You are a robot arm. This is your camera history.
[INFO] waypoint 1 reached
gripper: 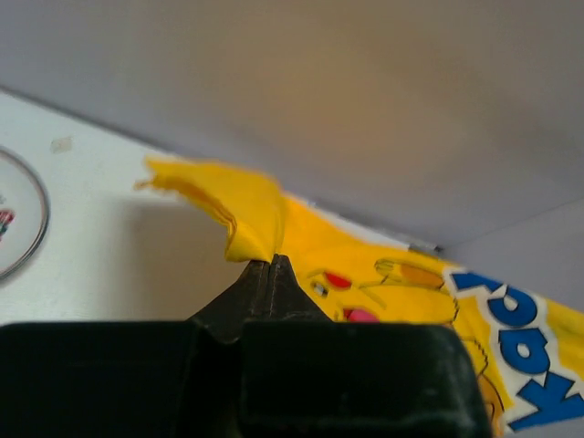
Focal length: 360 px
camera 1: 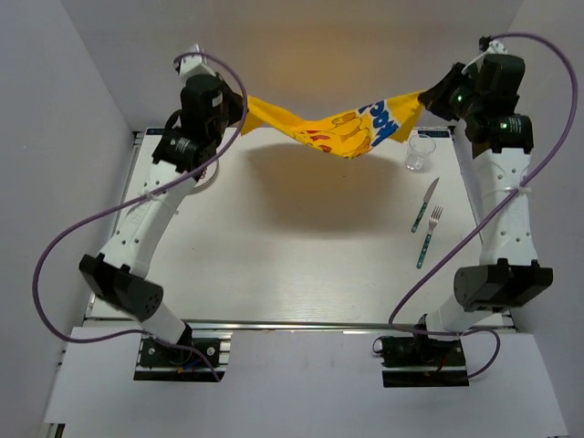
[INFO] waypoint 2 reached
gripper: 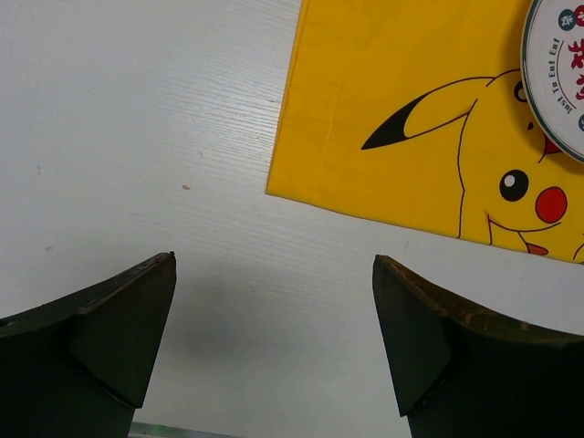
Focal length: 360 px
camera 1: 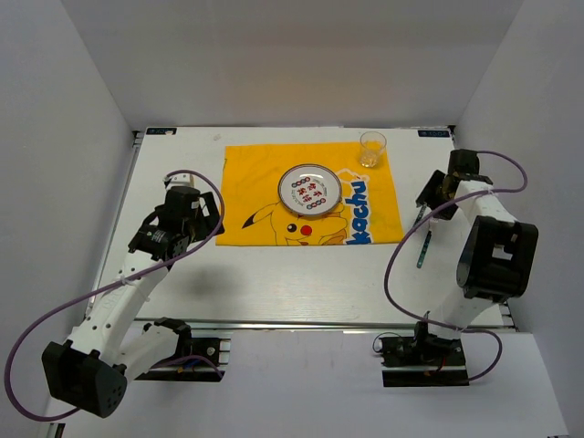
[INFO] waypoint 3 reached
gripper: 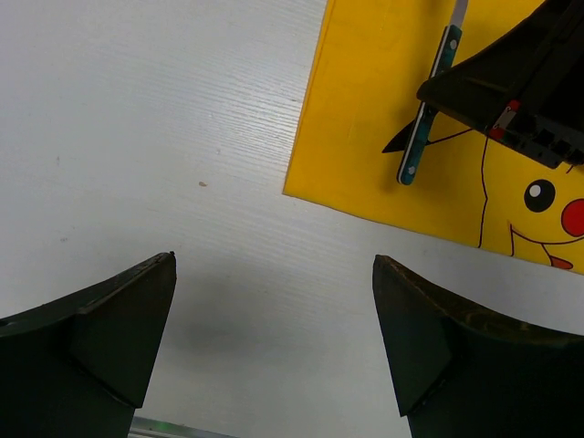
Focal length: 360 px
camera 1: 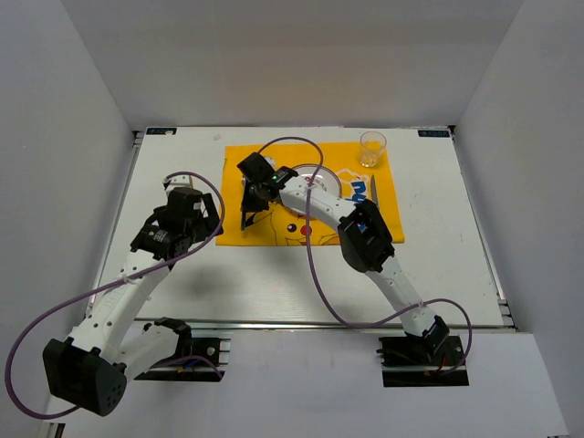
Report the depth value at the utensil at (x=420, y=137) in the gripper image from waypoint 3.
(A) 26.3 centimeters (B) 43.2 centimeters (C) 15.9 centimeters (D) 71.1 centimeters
A
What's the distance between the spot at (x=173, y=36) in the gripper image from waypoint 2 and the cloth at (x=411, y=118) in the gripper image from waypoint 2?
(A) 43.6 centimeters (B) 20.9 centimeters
B
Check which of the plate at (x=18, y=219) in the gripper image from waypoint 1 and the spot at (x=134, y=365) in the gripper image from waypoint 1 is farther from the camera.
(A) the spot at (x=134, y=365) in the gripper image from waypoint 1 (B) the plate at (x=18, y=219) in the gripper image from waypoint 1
B
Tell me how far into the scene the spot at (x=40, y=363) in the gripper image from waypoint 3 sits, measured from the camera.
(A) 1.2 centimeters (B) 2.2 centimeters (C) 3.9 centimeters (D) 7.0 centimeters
D
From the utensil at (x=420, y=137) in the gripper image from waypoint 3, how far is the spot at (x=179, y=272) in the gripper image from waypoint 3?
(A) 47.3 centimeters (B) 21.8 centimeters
B
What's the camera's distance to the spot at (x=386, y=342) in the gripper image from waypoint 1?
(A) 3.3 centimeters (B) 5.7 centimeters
A
